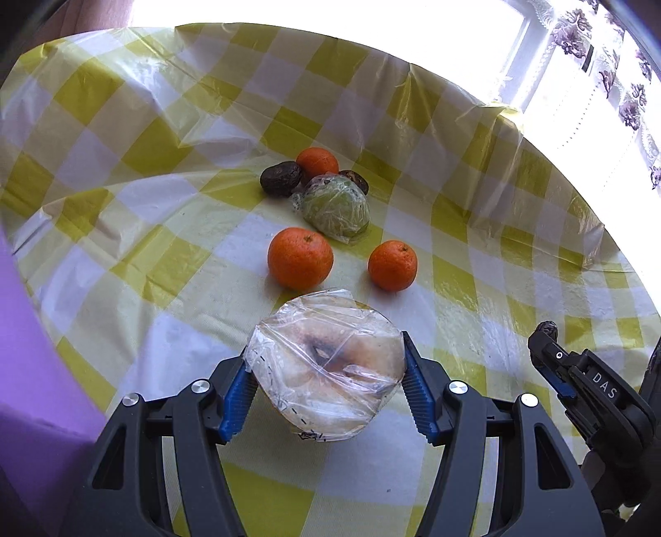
In terms of distance to the camera, which is greater: point (199, 88) or point (262, 421)? Tell me briefly. Answer: Of point (199, 88) and point (262, 421), the one with the larger depth is point (199, 88).
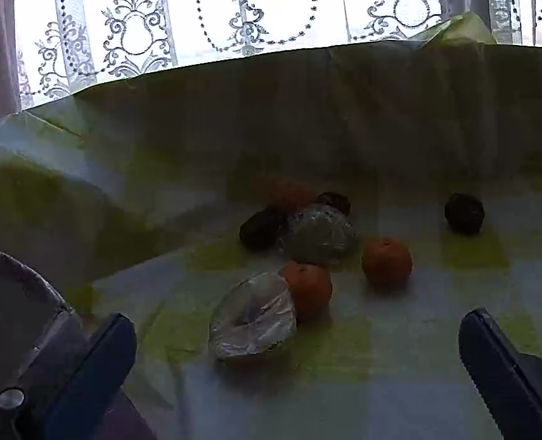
In terms of distance to the camera, which is greater: point (139, 142) or point (415, 103)? Tell me briefly. Answer: Of point (139, 142) and point (415, 103), the one with the larger depth is point (139, 142).
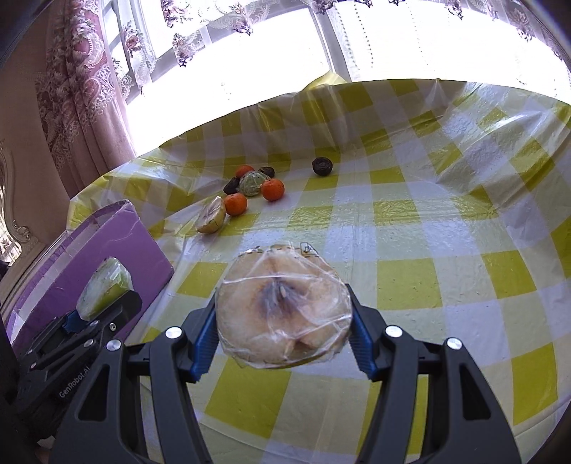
In terms of distance to the camera, which is greater: point (210, 176) or point (237, 349)? Tell me briefly. Answer: Of point (210, 176) and point (237, 349), the one with the larger depth is point (210, 176).
